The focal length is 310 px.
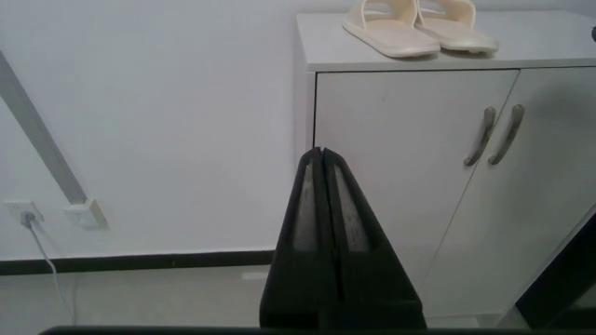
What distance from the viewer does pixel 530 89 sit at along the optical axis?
12.93 inches

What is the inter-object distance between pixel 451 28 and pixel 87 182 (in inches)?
26.85

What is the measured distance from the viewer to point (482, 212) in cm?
43.4

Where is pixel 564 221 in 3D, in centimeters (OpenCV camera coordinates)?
(41.7, 8.0, 46.5)

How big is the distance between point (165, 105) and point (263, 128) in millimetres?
176

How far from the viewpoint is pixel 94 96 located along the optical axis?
1.686ft

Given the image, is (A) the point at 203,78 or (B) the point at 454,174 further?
(A) the point at 203,78

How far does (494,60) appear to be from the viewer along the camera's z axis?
11.91 inches

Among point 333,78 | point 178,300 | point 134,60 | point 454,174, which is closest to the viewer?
point 333,78

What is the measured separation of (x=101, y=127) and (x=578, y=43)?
728mm

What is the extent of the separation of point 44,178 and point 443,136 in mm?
716

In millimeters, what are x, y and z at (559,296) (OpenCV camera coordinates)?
(552, 265, 628)

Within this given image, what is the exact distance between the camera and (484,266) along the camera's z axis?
0.52 metres

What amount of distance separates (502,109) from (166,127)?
0.52 m

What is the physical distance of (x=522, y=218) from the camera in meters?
0.45

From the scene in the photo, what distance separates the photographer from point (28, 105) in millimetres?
510

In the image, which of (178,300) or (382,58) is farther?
(178,300)

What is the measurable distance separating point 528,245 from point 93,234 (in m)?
0.87

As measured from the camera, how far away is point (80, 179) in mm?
606

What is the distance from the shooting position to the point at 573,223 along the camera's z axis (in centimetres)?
46.8

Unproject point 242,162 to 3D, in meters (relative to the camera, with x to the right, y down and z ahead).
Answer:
(-0.108, -0.016, 0.611)

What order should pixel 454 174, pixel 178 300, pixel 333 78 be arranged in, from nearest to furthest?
pixel 333 78 → pixel 454 174 → pixel 178 300

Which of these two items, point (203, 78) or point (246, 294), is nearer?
point (203, 78)
